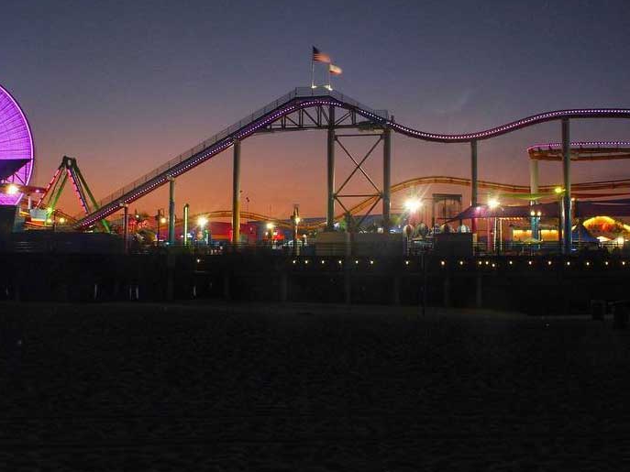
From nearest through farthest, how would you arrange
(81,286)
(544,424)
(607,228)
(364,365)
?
(544,424), (364,365), (81,286), (607,228)

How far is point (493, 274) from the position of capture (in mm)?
36380

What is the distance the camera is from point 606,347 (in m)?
17.1

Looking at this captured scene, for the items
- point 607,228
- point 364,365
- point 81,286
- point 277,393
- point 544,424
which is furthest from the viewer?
point 607,228

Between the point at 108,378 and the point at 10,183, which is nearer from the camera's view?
the point at 108,378

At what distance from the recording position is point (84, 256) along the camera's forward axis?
38.5 m

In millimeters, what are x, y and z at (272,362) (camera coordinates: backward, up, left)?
(-13717, -2416, 808)

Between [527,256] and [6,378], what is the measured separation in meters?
30.8

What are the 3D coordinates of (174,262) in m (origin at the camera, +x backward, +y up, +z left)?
(-39.08, -1.46, 7.69)

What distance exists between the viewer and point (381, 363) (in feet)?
45.5

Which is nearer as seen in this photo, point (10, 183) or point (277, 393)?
point (277, 393)

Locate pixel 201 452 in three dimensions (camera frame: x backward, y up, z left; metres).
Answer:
(-7.31, -2.20, 1.16)

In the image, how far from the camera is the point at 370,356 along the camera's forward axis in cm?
1476

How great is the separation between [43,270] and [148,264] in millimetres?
5527

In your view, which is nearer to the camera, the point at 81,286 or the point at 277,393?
the point at 277,393

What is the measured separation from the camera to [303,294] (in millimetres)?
37656

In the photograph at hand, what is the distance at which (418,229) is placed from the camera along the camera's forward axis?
59.6 m

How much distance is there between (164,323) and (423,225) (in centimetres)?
3917

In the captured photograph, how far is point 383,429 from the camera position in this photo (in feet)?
27.8

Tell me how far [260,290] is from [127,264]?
7420mm

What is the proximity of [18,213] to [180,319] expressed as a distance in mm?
26018

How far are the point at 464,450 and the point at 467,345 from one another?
967 centimetres

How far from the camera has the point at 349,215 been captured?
5148 cm
